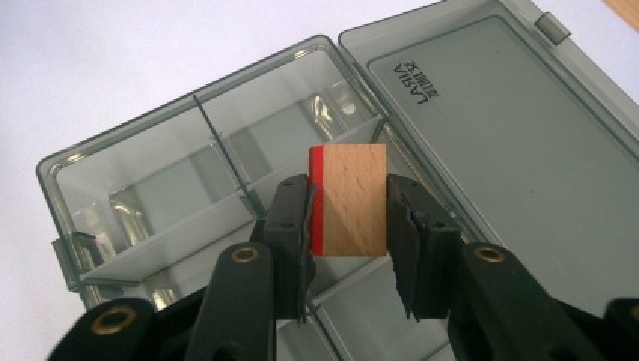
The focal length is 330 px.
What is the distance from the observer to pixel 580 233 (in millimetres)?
162

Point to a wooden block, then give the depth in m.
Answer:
(347, 203), 0.091 m

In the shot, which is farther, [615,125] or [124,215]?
[615,125]

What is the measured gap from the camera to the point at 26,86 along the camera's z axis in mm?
181

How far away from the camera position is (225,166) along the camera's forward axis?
0.168 meters

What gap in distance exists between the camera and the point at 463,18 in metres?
0.194

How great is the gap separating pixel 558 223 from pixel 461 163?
0.184 feet

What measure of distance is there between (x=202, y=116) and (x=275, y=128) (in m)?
0.042

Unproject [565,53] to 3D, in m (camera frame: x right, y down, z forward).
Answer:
(0.148, -0.076, 0.194)

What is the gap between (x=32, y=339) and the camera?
0.142 m

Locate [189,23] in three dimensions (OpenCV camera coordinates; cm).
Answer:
(-8.0, -9.7, 20.0)

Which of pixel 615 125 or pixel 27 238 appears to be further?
pixel 615 125

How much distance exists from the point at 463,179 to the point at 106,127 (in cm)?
19.0

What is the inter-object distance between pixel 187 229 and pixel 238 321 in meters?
0.083

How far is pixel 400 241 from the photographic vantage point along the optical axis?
85 mm

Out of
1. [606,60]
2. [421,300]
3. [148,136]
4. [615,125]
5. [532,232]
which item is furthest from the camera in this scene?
[606,60]

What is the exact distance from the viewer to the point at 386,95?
0.542 ft

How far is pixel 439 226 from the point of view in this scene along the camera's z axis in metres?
0.073
